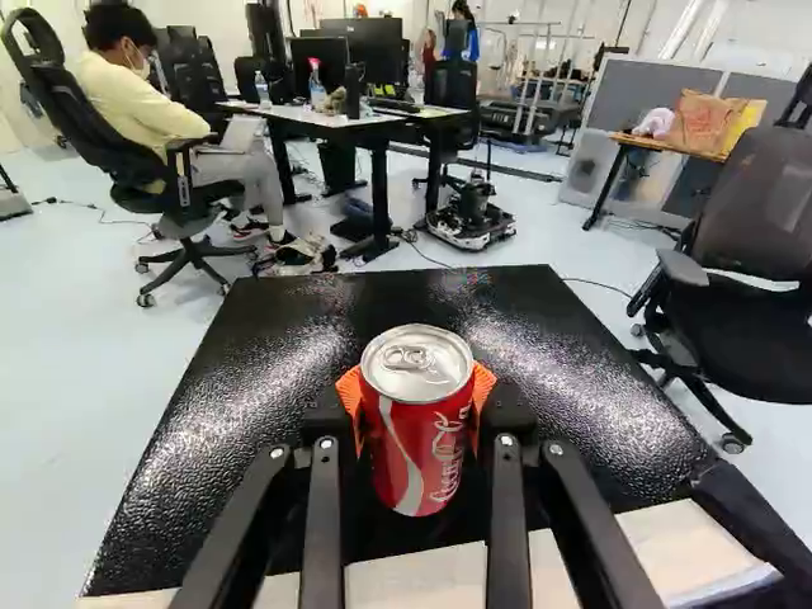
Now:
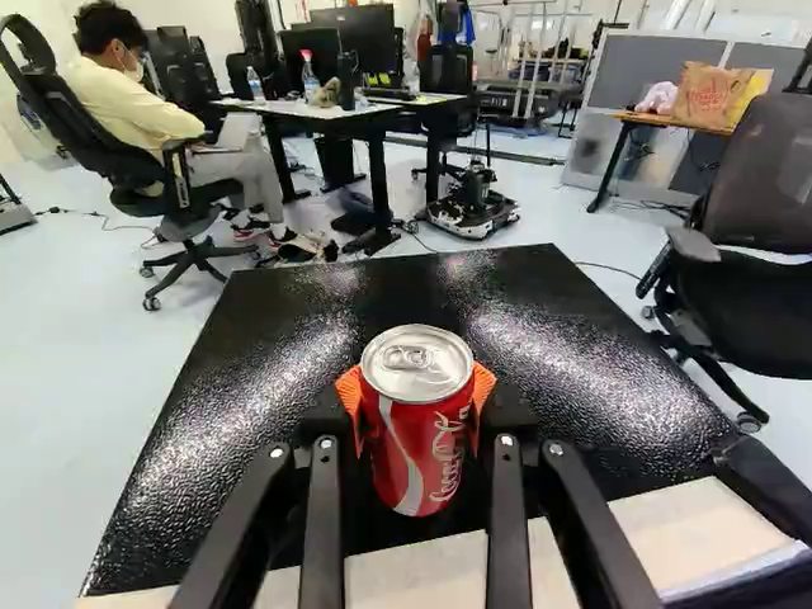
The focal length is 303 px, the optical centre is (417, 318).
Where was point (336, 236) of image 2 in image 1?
[335, 241]
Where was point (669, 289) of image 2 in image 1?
[658, 310]
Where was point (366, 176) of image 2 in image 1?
[367, 184]
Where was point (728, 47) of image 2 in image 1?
[724, 77]
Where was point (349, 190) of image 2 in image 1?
[349, 196]
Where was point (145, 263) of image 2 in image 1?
[141, 259]
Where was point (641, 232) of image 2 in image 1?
[633, 252]
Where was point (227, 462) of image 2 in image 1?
[228, 468]
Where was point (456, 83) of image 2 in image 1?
[459, 97]
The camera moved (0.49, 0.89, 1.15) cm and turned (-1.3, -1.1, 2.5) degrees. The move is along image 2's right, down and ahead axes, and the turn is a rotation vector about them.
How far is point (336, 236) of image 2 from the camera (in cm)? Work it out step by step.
In image 1: (335, 241)
Lens distortion: small
Corrected for the turn = (335, 241) rotated by (1.3, 1.1, -2.5) degrees = (337, 238)
Parallax in y = 238 − 236 = 2 px, too small to triangulate
Estimated depth ≈ 219.4 cm
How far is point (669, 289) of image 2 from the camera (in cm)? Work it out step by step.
In image 1: (658, 310)
Lens distortion: small
Corrected for the turn = (658, 310) rotated by (1.3, 1.1, -2.5) degrees = (667, 292)
Parallax in y = 292 − 289 = 3 px, too small to triangulate
Estimated depth ≈ 109.4 cm
